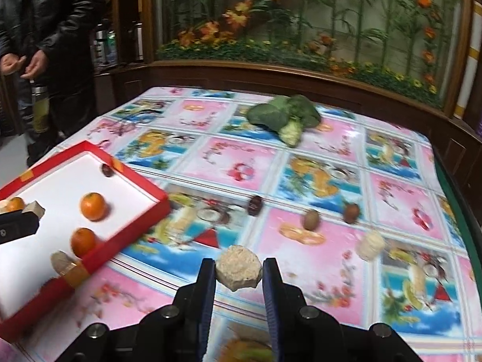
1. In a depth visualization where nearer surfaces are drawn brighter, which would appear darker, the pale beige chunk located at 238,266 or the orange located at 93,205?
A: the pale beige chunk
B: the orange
B
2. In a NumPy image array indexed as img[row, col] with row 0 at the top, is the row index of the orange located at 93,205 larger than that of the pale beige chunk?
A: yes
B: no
B
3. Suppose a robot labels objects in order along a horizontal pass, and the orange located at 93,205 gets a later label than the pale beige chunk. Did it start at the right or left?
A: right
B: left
A
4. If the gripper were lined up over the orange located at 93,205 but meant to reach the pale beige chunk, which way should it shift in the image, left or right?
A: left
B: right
B
